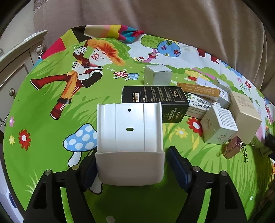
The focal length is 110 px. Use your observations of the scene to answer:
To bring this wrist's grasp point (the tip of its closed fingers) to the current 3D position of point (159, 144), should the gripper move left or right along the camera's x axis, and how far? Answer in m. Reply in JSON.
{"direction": "right", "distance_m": 0.021}

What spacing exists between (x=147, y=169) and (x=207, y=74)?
380 millimetres

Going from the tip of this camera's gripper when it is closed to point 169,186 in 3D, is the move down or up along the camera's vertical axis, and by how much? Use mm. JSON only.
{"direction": "down", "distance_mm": 39}

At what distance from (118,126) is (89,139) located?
0.062 meters

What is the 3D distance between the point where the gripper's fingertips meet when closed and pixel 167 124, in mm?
54

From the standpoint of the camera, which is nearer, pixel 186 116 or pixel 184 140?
pixel 184 140

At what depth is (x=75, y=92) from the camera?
184 millimetres

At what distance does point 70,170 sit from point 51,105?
0.151 metres

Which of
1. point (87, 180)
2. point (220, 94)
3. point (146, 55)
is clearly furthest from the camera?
point (146, 55)

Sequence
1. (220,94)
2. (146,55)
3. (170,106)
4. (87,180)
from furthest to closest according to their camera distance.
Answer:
(146,55) → (220,94) → (170,106) → (87,180)

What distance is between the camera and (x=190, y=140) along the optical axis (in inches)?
5.15

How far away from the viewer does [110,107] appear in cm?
9.3

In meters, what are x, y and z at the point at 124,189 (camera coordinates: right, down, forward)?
(-0.011, 0.074, 0.092)

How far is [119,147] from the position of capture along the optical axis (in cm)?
8.7

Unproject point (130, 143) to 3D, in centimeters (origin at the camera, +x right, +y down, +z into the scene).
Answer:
(-0.4, 2.1, 8.8)

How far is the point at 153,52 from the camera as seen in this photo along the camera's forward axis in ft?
1.175

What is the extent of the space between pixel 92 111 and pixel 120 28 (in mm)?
329

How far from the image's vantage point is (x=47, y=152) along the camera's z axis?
107 mm

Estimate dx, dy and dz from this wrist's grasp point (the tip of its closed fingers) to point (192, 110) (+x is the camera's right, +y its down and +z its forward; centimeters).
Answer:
(8.8, -4.6, 1.5)

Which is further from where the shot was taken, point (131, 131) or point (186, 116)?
point (186, 116)

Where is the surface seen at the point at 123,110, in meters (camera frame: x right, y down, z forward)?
(-0.010, -0.007, 0.093)

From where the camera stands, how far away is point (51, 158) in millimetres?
104

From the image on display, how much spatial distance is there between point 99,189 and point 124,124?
0.253 feet

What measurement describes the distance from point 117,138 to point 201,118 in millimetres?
138

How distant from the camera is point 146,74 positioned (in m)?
0.183

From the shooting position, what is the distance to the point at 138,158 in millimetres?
80

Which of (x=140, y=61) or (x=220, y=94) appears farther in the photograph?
(x=140, y=61)
